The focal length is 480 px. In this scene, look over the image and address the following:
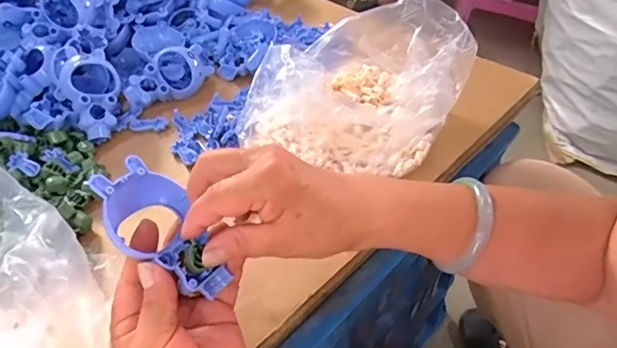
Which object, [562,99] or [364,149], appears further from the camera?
[562,99]

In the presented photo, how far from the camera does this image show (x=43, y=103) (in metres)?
0.512

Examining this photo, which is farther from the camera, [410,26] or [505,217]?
[410,26]

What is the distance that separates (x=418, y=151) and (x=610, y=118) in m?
0.671

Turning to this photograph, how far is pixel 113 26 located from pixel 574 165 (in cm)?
94.5

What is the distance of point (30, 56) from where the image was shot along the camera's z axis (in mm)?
540

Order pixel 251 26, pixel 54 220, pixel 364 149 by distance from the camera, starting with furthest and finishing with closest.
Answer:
pixel 251 26 > pixel 364 149 > pixel 54 220

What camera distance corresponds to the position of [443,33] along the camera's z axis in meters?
0.476

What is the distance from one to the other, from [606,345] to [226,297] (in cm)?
30.9

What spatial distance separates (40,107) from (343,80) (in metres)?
0.327

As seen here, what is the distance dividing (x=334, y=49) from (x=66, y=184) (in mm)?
296

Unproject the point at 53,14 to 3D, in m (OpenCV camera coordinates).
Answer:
(-0.309, -0.193, 0.583)

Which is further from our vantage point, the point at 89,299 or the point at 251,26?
the point at 251,26

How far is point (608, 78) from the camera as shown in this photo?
892 millimetres

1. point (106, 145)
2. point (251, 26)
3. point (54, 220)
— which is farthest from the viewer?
point (251, 26)

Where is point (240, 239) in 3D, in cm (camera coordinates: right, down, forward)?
(-4.2, 4.0, 29.6)

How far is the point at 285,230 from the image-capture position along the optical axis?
0.285 meters

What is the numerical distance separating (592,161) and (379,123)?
29.59 inches

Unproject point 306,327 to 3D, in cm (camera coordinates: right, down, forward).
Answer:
(-0.1, 12.3, 38.6)

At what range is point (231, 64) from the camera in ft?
1.915

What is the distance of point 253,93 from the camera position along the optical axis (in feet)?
1.599

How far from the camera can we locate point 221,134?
50.1cm

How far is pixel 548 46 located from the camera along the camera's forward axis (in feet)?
3.404
